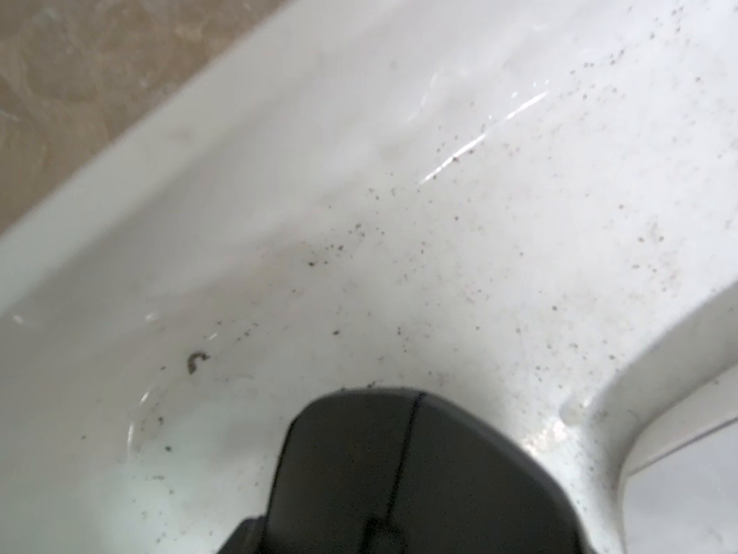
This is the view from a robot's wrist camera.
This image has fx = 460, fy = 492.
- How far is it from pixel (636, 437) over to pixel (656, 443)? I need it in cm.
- 0.6 cm
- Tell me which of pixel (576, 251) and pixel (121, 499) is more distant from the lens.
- pixel (121, 499)
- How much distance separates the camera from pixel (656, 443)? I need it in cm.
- 9.9 cm
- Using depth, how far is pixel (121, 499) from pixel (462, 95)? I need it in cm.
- 12.1 cm
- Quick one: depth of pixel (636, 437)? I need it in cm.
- 10.5 cm
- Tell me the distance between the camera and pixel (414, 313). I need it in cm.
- 10.6 cm
